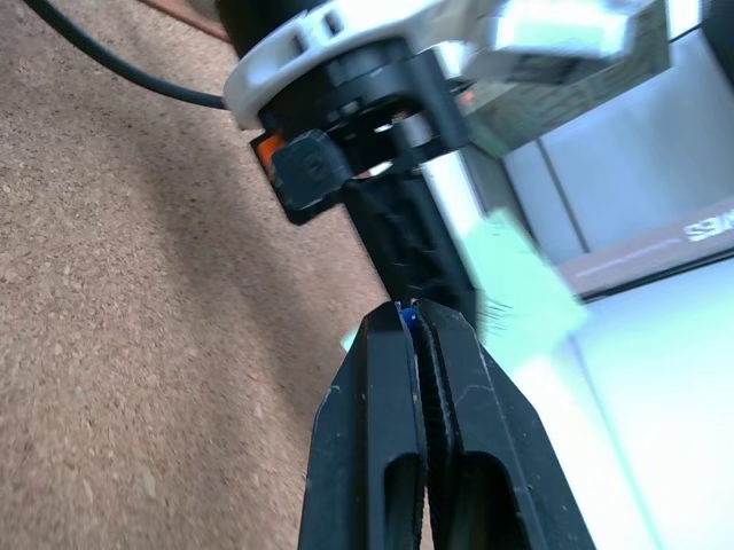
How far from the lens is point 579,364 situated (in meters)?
0.623

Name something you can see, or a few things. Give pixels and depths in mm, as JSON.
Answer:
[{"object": "blue pushpin", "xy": [410, 315], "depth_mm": 91}]

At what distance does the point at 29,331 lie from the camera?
130mm

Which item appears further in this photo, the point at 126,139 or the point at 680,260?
the point at 680,260

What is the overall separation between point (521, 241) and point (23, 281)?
6.19 inches

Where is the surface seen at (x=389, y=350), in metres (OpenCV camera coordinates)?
(0.004, 0.013, 0.075)

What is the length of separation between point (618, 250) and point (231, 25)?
1.501 feet

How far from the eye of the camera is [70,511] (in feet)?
0.398

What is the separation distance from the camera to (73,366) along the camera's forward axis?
136mm

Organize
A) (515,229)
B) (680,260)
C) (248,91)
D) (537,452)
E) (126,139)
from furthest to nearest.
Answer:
(680,260), (126,139), (515,229), (248,91), (537,452)

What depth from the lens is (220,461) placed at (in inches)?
6.29

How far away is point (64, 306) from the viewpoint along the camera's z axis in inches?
5.52

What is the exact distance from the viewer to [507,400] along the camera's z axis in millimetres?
68

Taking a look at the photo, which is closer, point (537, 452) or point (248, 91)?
point (537, 452)

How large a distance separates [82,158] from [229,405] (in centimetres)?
10.7

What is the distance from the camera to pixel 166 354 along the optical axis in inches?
6.28

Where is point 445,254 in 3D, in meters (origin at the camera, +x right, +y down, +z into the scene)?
(0.025, -0.006, 0.140)

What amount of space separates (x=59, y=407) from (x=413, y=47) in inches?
5.78
